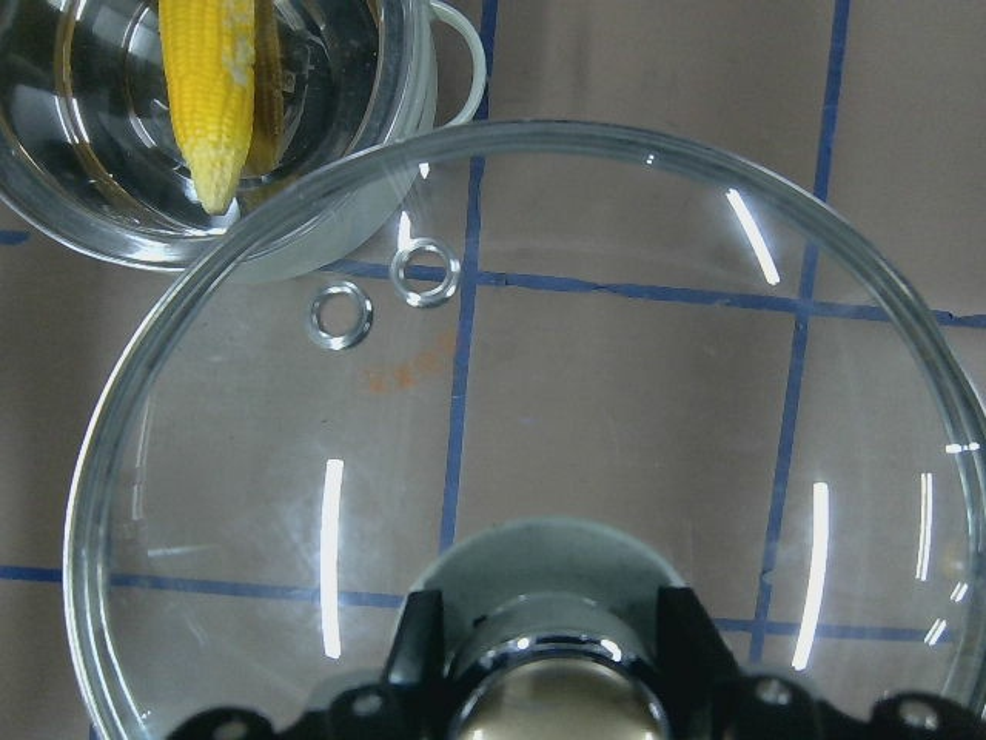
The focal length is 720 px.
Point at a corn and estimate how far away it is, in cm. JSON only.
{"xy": [207, 34], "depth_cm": 39.7}
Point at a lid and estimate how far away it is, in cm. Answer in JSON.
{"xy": [576, 327], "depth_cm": 50.0}
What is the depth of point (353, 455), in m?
0.49
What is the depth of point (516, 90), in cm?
48.3
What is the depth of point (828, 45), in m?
0.48
